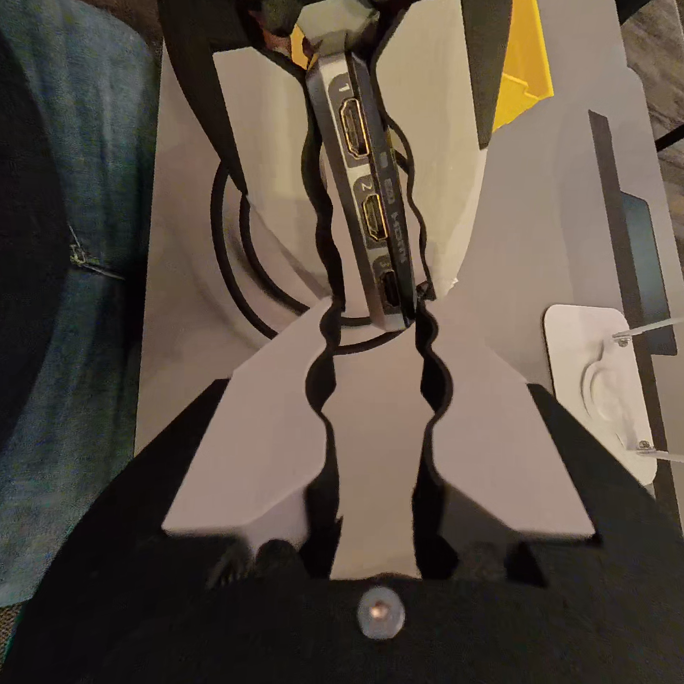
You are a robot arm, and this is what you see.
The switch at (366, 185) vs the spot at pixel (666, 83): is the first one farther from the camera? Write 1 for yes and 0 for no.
0

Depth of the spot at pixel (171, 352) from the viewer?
11.5 inches

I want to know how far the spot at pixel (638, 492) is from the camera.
2.5 inches

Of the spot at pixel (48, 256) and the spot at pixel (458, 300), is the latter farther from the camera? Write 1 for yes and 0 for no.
1

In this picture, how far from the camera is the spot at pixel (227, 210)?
12.9 inches

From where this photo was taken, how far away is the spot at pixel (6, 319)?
9.9 inches

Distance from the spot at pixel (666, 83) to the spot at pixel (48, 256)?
132.1 inches

